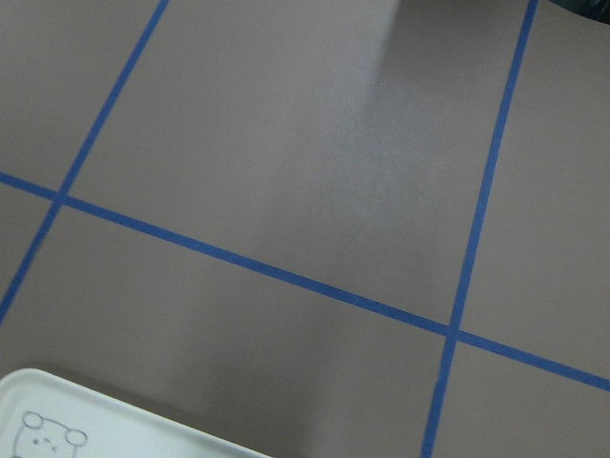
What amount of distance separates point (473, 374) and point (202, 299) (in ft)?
0.857

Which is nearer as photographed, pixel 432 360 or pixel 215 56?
pixel 432 360

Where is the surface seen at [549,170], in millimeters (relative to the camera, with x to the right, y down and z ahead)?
(257, -60, 462)

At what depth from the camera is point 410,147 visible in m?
0.467

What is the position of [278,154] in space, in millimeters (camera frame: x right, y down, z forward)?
(-28, -77, 462)

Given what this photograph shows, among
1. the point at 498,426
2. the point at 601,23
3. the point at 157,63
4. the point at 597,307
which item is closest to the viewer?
the point at 498,426

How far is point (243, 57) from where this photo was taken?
494 mm

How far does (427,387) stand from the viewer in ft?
1.312

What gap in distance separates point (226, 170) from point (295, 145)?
7.8cm

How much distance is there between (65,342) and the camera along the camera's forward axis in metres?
0.405

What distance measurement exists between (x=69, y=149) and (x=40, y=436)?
0.275 meters

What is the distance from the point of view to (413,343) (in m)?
0.411

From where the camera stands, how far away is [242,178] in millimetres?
454

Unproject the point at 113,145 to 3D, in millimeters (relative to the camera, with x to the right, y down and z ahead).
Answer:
(-201, -86, 462)

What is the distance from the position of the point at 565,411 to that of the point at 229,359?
309 millimetres

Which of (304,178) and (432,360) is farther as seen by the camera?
(304,178)

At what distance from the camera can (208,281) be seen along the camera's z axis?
42.3cm

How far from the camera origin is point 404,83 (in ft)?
1.603

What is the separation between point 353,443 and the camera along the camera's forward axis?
38.6 centimetres

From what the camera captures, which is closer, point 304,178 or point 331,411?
point 331,411

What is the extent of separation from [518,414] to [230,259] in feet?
0.986

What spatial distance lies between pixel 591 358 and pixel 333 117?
344mm

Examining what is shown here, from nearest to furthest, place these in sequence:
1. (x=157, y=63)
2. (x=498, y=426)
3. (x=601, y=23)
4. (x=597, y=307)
(x=498, y=426) < (x=597, y=307) < (x=157, y=63) < (x=601, y=23)
